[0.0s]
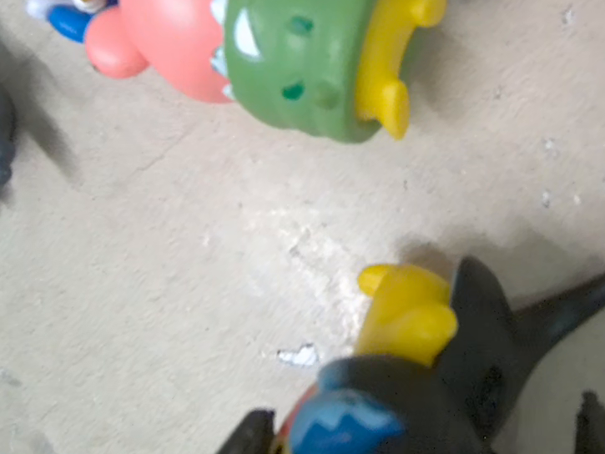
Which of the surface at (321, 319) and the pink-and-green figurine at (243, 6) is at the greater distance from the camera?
surface at (321, 319)

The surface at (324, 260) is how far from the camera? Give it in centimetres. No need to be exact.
14

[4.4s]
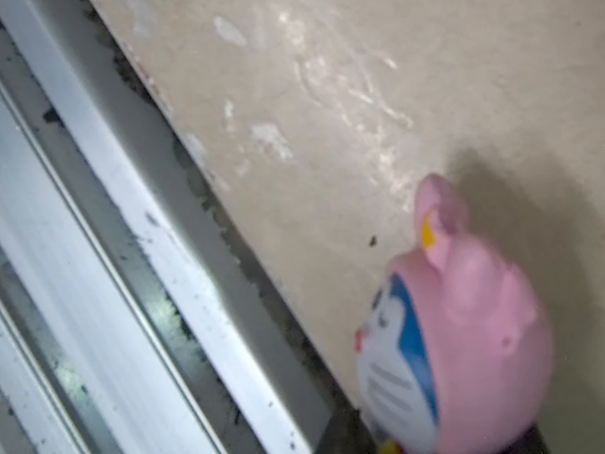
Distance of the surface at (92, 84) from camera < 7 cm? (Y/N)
N

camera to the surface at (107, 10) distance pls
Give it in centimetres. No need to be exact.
12

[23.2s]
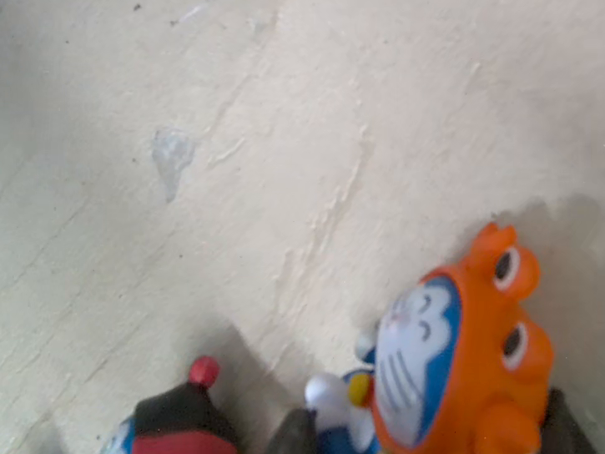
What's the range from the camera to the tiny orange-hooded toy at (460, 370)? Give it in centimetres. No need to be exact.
8

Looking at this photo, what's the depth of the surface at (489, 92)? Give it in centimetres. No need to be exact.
10

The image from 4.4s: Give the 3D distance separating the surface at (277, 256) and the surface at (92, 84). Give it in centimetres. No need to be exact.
5

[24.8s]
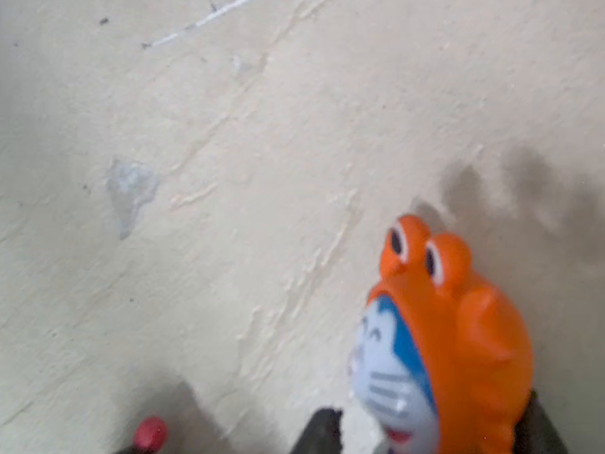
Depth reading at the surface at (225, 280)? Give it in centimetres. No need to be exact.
13

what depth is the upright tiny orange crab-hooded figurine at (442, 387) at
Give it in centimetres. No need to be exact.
8

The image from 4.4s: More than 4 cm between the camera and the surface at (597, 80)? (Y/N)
Y

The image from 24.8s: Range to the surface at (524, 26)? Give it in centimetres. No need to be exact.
10

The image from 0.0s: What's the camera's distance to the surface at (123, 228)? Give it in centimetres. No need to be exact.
16

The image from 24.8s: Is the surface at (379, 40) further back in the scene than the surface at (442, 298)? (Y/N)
Y

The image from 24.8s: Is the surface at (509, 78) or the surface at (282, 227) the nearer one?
surface at (509, 78)

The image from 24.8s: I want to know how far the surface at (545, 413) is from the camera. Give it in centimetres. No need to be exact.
10

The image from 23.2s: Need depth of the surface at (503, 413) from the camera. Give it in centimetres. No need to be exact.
8

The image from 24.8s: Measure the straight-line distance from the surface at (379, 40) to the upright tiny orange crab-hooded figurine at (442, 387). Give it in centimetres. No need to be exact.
6

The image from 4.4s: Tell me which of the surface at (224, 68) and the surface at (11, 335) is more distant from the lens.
surface at (11, 335)

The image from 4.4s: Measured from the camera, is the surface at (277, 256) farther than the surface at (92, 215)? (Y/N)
N

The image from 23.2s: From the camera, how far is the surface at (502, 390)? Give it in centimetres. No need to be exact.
8

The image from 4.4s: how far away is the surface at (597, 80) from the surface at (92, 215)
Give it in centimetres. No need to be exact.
11

